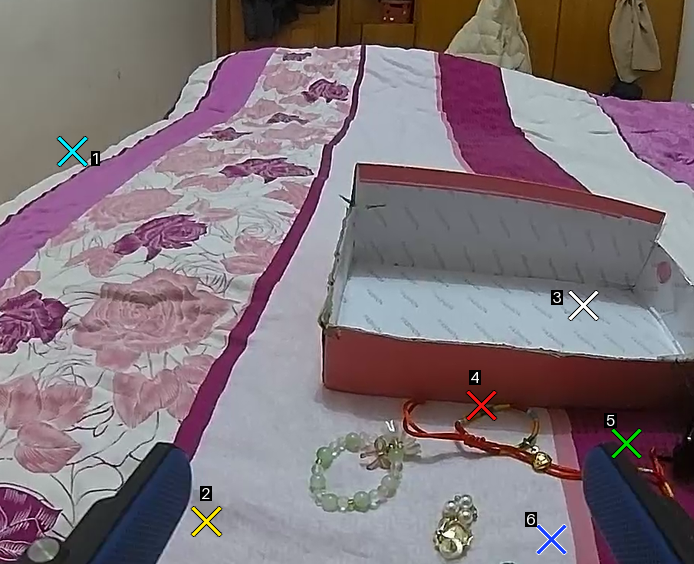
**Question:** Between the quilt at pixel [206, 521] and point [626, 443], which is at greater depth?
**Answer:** point [626, 443]

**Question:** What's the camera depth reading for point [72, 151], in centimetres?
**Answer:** approx. 179.8 centimeters

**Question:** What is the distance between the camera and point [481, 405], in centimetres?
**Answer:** approx. 26.2 centimeters

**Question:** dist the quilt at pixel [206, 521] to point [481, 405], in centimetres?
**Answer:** approx. 16.6 centimeters

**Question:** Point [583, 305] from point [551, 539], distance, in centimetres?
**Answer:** approx. 23.0 centimeters

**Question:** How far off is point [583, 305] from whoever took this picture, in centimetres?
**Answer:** approx. 36.0 centimeters

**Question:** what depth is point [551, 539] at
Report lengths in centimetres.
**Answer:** approx. 18.2 centimeters

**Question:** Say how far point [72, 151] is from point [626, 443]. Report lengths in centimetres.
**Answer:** approx. 221.1 centimeters

